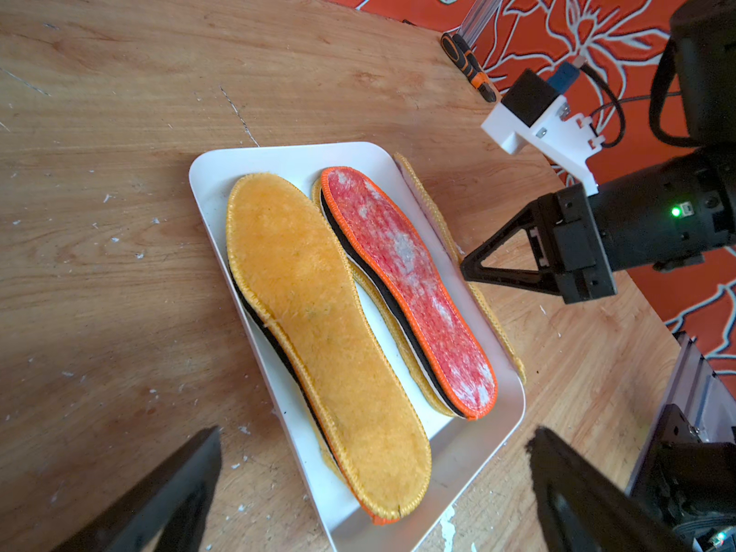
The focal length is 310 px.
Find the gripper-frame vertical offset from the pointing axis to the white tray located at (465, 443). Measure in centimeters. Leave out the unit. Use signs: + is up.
-13.5
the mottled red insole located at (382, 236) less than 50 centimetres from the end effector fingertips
yes
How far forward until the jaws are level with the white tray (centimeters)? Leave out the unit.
9.4
